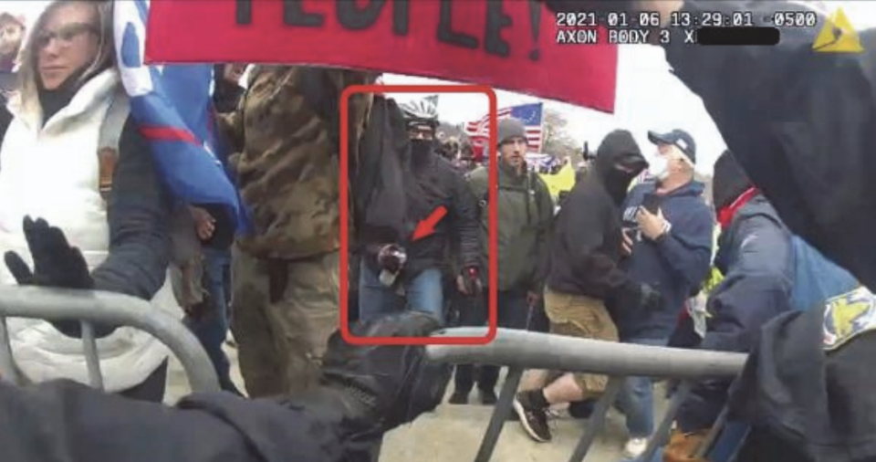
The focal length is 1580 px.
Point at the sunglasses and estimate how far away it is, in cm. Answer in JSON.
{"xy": [65, 35], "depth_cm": 340.9}
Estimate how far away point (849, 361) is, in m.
3.120
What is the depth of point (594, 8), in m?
2.827
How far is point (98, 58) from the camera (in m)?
3.434
